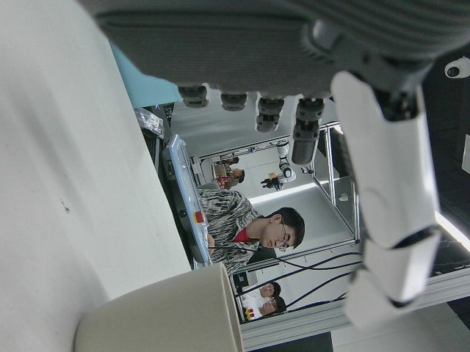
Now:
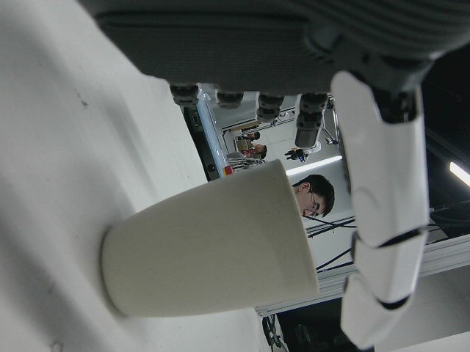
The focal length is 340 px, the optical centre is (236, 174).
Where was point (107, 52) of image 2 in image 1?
[88, 148]
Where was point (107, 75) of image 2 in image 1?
[87, 171]
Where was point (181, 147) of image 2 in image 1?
[153, 207]
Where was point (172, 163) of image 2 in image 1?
[142, 228]
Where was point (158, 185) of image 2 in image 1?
[128, 257]
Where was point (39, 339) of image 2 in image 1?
out of view
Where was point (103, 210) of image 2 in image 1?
[78, 301]
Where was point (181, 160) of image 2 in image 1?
[151, 220]
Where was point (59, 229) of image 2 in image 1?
[43, 332]
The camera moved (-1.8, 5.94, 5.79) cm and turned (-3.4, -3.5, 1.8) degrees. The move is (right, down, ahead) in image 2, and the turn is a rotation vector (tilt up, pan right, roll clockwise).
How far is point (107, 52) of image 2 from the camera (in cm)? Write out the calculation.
Same point in image 1: (88, 148)
Lens distortion: small
Corrected for the turn = (88, 148) rotated by (3.4, 3.5, -1.8) degrees = (110, 133)
Disparity in y = 133 - 52 = 81 px
Pixels from centre = 133 - 174 = -41 px
Depth = (focal length * move down - pixels from centre * move ahead) / disparity = (340 * 5.94 - (-41) * 5.79) / 81 = (2019.6 - (-237.39)) / 81 = 2256.99 / 81 = 27.9 cm
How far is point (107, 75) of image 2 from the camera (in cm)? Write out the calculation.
Same point in image 1: (87, 171)
Lens distortion: small
Corrected for the turn = (87, 171) rotated by (3.4, 3.5, -1.8) degrees = (111, 155)
Disparity in y = 155 - 75 = 80 px
Pixels from centre = 155 - 174 = -19 px
Depth = (focal length * move down - pixels from centre * move ahead) / disparity = (340 * 5.94 - (-19) * 5.79) / 80 = (2019.6 - (-110.01)) / 80 = 2129.61 / 80 = 26.6 cm
